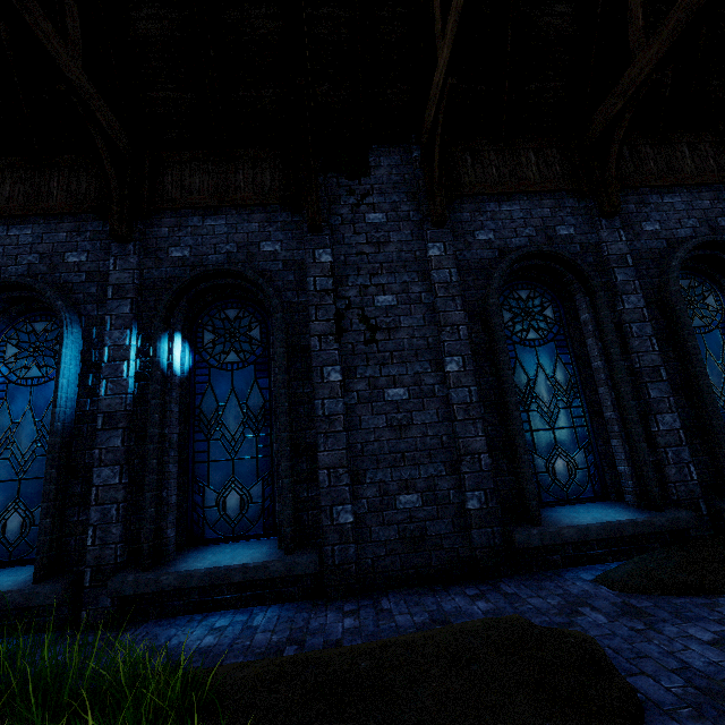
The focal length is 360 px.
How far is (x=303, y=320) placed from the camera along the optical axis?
5598 millimetres

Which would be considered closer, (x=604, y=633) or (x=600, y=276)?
(x=604, y=633)

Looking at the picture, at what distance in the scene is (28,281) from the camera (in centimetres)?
523

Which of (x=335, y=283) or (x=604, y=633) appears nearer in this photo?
(x=604, y=633)

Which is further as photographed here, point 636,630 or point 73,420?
point 73,420

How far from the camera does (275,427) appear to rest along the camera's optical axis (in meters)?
5.12

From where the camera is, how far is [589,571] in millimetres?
4730

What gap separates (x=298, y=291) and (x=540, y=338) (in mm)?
4120

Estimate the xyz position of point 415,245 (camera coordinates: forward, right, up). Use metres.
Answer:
(6.02, 0.87, 1.95)

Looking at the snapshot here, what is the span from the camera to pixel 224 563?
446 cm

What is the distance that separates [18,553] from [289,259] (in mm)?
5625

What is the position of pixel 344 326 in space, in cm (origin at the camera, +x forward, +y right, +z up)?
(561, -27, 55)

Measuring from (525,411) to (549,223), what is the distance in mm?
3272

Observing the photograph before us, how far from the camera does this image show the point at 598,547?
500cm

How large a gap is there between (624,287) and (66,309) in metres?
8.63

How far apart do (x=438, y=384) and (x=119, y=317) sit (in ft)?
16.0

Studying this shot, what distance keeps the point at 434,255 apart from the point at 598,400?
352 centimetres

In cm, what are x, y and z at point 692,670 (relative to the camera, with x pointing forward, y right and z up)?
(268, 244, -227)

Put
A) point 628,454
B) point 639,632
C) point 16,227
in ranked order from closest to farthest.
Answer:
1. point 639,632
2. point 628,454
3. point 16,227

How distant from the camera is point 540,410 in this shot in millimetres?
5848

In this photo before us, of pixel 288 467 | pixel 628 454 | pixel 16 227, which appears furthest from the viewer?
pixel 16 227

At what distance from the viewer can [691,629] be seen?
3201 millimetres

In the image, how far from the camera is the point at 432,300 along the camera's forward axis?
5785mm
